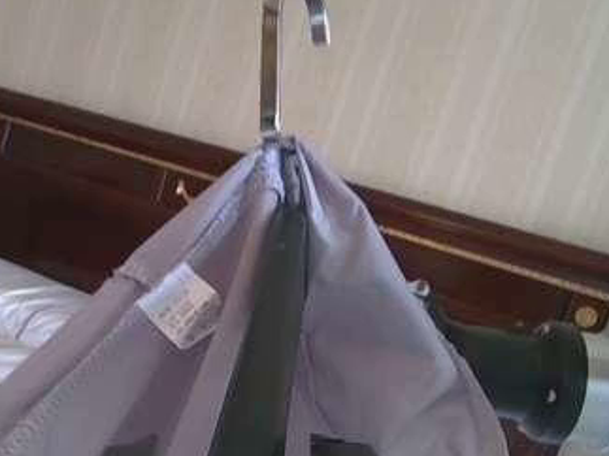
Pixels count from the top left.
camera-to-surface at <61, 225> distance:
2.20 m
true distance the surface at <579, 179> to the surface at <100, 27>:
1.44 m
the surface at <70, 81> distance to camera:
2.31 m
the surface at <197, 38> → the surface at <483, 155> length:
0.88 m
